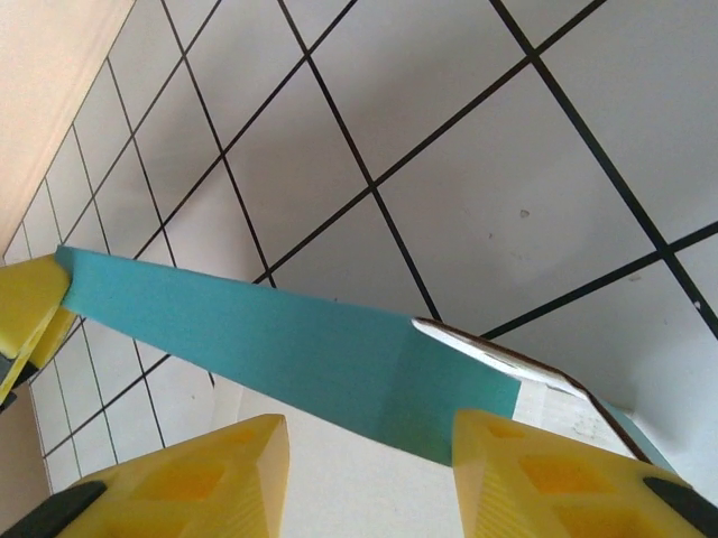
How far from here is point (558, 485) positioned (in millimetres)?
72

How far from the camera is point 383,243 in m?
0.245

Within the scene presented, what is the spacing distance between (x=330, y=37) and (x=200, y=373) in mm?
263

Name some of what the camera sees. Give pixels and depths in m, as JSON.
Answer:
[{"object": "turquoise wall", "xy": [281, 336], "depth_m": 0.129}]

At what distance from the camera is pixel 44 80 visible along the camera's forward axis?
43.2cm

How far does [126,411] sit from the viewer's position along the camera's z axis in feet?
1.420

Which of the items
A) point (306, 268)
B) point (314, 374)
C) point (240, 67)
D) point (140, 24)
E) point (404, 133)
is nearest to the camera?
point (314, 374)

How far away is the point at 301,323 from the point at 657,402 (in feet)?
0.471

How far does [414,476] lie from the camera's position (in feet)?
0.776

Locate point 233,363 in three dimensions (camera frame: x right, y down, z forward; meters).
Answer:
(-0.038, 0.028, 0.135)

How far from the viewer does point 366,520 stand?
0.842 ft

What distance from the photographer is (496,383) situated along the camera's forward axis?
11.1 cm

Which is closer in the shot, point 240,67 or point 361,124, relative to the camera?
point 361,124

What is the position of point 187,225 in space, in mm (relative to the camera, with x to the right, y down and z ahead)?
(-139, -39, 359)

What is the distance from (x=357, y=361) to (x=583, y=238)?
4.82 inches

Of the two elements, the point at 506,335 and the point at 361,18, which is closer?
the point at 506,335

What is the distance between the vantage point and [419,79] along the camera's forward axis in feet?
0.750

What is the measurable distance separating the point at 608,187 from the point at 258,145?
0.219m
